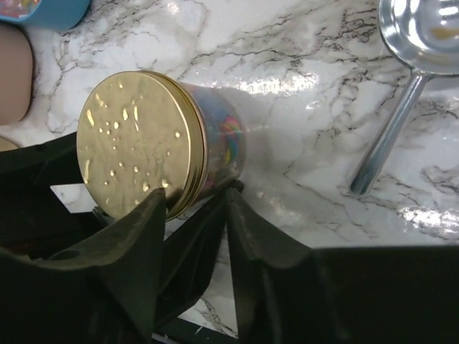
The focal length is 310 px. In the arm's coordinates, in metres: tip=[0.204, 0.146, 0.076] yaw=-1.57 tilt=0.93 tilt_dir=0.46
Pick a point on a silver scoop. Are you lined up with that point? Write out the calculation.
Silver scoop: at (419, 0)
Spot straight below the gripper: (202, 194)
Error right in the image ≈ 0.090 m
Error up in the image ≈ 0.087 m
Image right, in the arm's axes = (cos(yaw), sin(yaw)) = (cos(-1.57), sin(-1.57)) = (0.001, -1.000)
Image up, in the arm's axes = (-sin(yaw), cos(yaw)) = (1.000, 0.001)
Move = error right · image right + error up · image up = 0.090 · (0.001, -1.000) + 0.087 · (1.000, 0.001) = (0.087, -0.090) m
Target = tip + move = (0.204, 0.146) + (0.087, -0.090) = (0.291, 0.056) m
Length of the move = √(0.087² + (-0.090)²) = 0.125 m
Lined up (within 0.02 m)? 0.125 ≥ 0.02, so no
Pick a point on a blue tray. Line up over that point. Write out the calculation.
Blue tray: at (61, 9)
Spot straight below the gripper: (202, 194)
Error right in the image ≈ -0.140 m
Error up in the image ≈ 0.127 m
Image right, in the arm's axes = (cos(yaw), sin(yaw)) = (cos(-1.57), sin(-1.57)) = (0.001, -1.000)
Image up, in the arm's axes = (-sin(yaw), cos(yaw)) = (1.000, 0.001)
Move = error right · image right + error up · image up = -0.140 · (0.001, -1.000) + 0.127 · (1.000, 0.001) = (0.127, 0.140) m
Target = tip + move = (0.204, 0.146) + (0.127, 0.140) = (0.331, 0.286) m
Length of the move = √(0.127² + 0.140²) = 0.189 m
Lined up to begin with (within 0.02 m)? 0.189 ≥ 0.02, so no
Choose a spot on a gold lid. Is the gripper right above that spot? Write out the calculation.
Gold lid: at (141, 144)
Spot straight below the gripper: (202, 194)
Error right in the image ≈ -0.030 m
Error up in the image ≈ 0.025 m
Image right, in the arm's axes = (cos(yaw), sin(yaw)) = (cos(-1.57), sin(-1.57)) = (0.001, -1.000)
Image up, in the arm's axes = (-sin(yaw), cos(yaw)) = (1.000, 0.001)
Move = error right · image right + error up · image up = -0.030 · (0.001, -1.000) + 0.025 · (1.000, 0.001) = (0.025, 0.030) m
Target = tip + move = (0.204, 0.146) + (0.025, 0.030) = (0.229, 0.176) m
Length of the move = √(0.025² + 0.030²) = 0.039 m
Lined up (within 0.02 m)? 0.039 ≥ 0.02, so no
